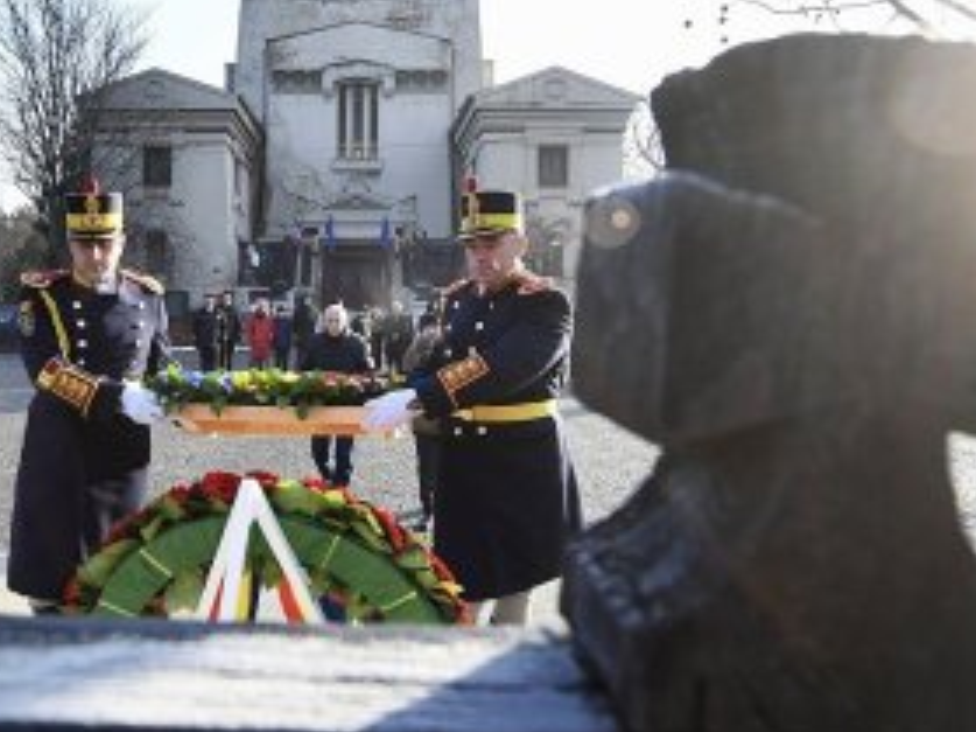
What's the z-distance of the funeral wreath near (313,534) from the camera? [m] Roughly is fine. 4.8 m
